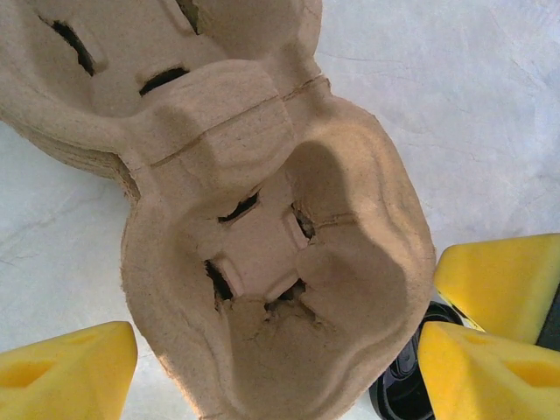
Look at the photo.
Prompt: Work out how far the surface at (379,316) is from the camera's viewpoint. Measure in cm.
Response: 13.7 centimeters.

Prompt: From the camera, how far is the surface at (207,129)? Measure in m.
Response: 0.098 meters.

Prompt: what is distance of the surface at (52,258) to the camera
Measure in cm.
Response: 16.1 centimeters.

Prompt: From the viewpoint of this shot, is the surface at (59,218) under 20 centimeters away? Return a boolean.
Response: True

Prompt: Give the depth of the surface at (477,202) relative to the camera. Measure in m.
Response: 0.294 meters.

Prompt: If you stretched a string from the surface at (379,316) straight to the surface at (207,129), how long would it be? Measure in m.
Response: 0.097 meters.

